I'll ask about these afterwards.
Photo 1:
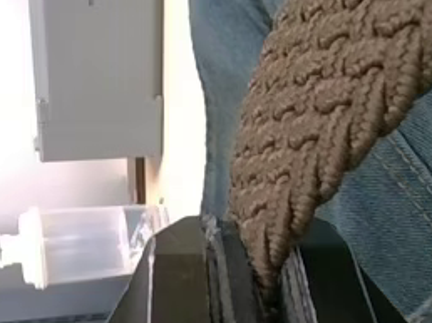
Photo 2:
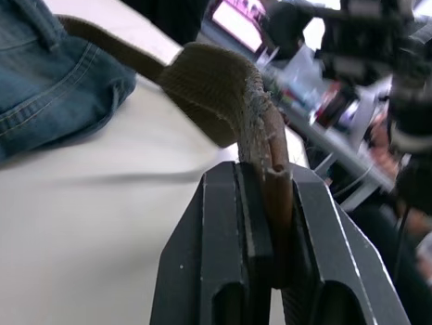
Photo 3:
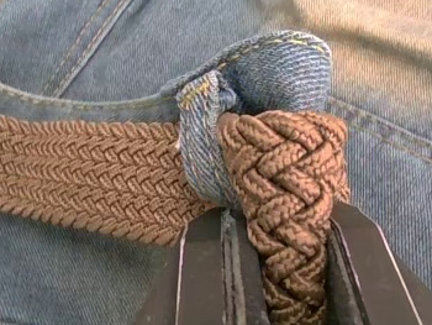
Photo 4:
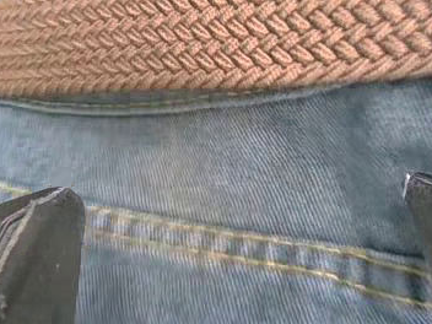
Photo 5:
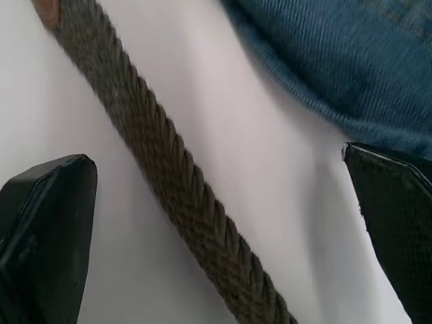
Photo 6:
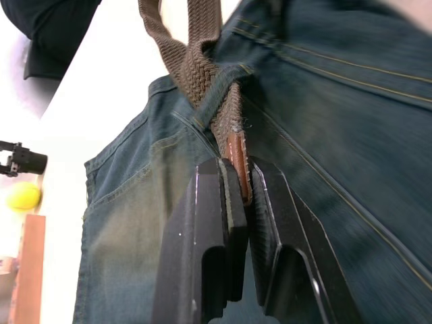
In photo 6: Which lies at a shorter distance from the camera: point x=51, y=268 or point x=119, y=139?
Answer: point x=119, y=139
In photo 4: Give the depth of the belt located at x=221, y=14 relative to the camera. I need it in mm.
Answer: 106 mm
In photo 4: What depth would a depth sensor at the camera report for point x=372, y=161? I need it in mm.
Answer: 102 mm
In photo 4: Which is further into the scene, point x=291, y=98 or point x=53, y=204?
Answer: point x=291, y=98
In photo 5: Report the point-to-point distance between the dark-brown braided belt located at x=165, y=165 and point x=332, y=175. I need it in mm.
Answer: 53 mm
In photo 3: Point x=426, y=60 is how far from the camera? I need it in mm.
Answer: 161 mm
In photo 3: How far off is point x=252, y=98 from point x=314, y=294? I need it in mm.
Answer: 43 mm
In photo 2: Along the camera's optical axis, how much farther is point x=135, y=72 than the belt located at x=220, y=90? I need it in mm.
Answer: 259 mm
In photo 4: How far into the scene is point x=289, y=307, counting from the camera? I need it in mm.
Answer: 103 mm
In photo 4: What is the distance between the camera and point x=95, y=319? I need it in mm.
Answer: 116 mm
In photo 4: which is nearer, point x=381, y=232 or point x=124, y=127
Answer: point x=381, y=232
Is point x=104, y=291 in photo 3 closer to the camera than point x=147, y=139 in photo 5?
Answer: no
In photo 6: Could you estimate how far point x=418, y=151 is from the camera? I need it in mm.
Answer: 115 mm
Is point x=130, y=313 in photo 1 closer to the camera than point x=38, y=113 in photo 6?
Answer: yes
